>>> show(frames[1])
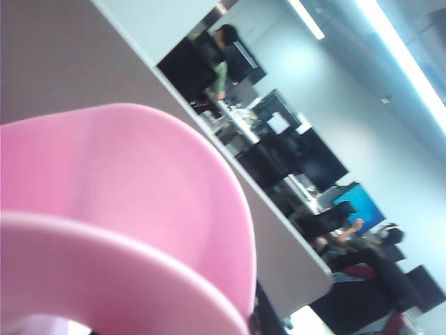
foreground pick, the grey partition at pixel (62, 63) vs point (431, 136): The grey partition at pixel (62, 63).
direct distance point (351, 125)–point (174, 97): 417 centimetres.
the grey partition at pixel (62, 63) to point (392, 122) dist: 442 centimetres.
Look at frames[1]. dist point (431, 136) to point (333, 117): 123 centimetres.
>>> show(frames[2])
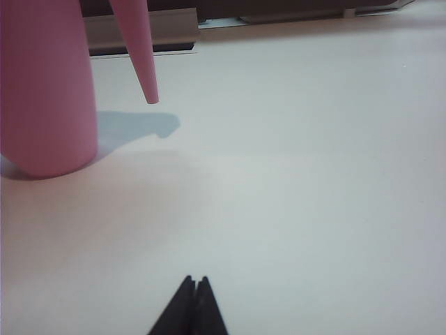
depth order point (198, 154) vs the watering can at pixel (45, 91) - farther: Point (198, 154).
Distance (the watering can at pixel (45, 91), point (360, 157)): 30 centimetres.
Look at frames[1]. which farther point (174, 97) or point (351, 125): Point (351, 125).
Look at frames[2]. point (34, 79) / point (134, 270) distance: 18 centimetres.
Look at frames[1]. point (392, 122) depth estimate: 417 centimetres.
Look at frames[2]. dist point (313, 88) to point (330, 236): 26 centimetres.
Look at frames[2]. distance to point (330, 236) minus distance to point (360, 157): -7 centimetres.
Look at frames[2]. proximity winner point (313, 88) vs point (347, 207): Point (347, 207).
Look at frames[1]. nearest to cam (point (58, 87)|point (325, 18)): Point (58, 87).
